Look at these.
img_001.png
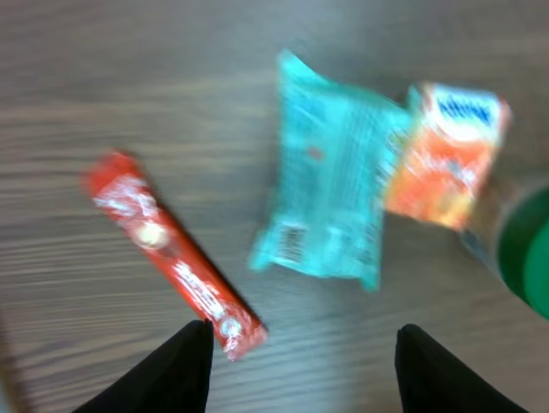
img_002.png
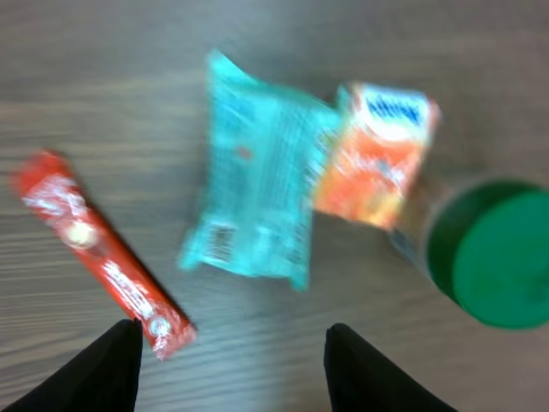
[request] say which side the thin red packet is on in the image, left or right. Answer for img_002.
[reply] Left
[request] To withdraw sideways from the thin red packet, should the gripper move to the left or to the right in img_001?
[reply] Right
